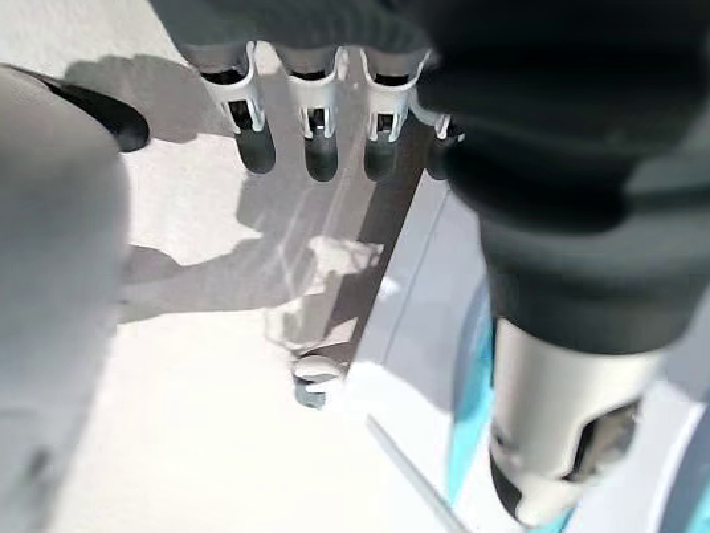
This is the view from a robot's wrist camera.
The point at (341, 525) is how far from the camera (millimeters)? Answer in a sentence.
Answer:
The camera is separated from the point at (341, 525) by 988 mm.
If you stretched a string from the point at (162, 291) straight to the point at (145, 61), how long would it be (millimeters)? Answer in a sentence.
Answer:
The estimated distance from the point at (145, 61) to the point at (162, 291) is 338 mm.
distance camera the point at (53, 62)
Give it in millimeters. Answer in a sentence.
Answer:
The point at (53, 62) is at a depth of 538 mm.
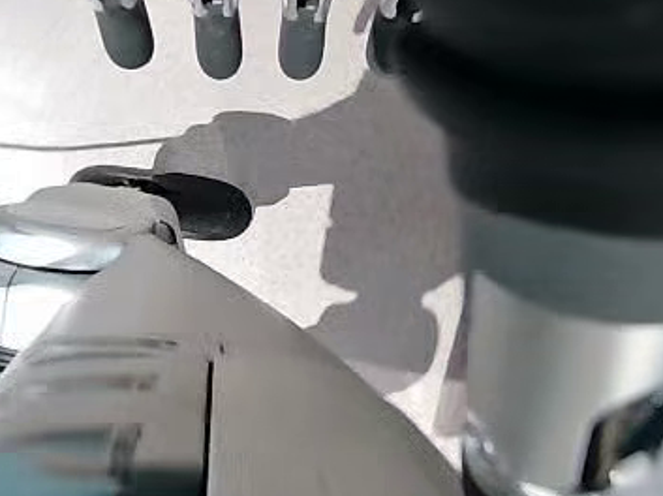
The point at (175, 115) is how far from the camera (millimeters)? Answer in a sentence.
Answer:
The camera is separated from the point at (175, 115) by 612 mm.
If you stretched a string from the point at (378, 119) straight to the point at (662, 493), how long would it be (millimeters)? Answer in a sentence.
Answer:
The estimated distance from the point at (662, 493) to the point at (378, 119) is 464 mm.
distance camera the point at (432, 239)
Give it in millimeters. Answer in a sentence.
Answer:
The point at (432, 239) is at a depth of 730 mm.
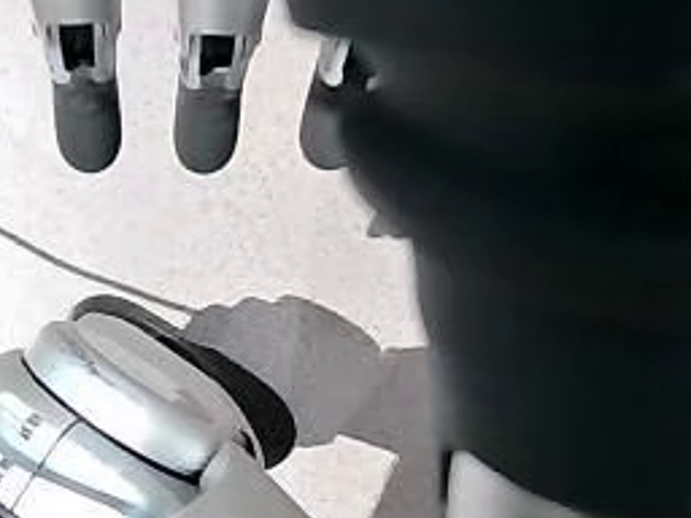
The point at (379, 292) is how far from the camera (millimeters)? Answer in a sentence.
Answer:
The camera is separated from the point at (379, 292) by 671 mm.
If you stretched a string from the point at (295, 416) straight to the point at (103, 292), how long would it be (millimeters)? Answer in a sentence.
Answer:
The estimated distance from the point at (103, 292) to the point at (295, 416) is 181 mm.
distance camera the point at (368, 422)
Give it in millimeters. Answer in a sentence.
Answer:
The point at (368, 422) is at a depth of 668 mm.
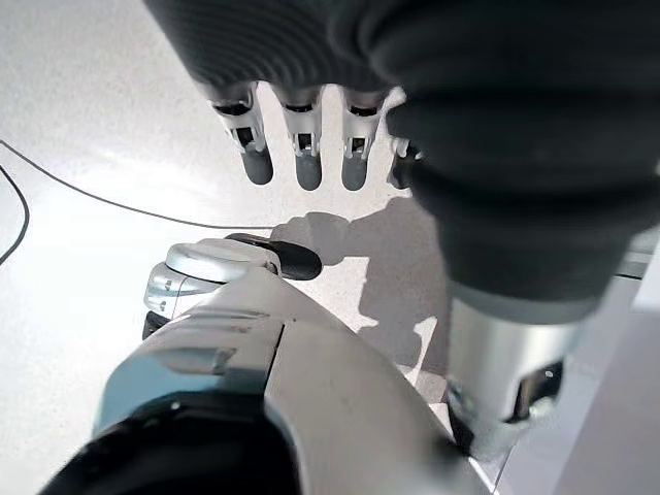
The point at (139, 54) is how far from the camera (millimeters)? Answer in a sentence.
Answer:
The camera is separated from the point at (139, 54) by 542 mm.
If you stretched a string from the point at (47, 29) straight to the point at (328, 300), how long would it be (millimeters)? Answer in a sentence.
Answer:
The estimated distance from the point at (328, 300) to the point at (47, 29) is 672 mm.
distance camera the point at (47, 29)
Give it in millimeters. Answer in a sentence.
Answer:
The point at (47, 29) is at a depth of 515 mm.
